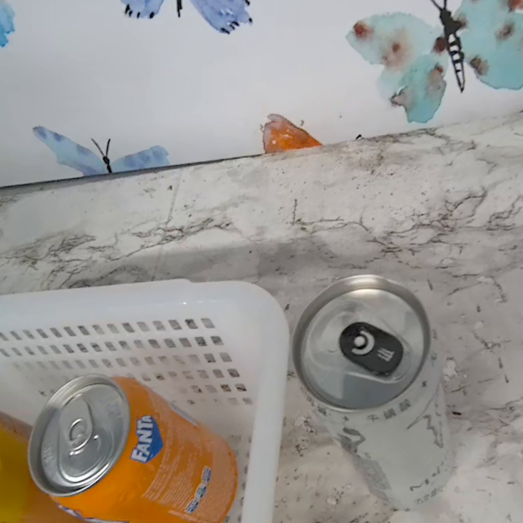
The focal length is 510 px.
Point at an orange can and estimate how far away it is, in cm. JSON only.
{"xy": [134, 467], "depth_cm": 23.1}
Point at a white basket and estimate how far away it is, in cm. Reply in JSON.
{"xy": [200, 338], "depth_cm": 29.7}
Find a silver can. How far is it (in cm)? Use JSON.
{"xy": [367, 353], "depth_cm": 18.9}
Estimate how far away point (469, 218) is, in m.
0.38
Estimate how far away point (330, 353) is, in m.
0.19
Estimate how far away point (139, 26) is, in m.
0.41
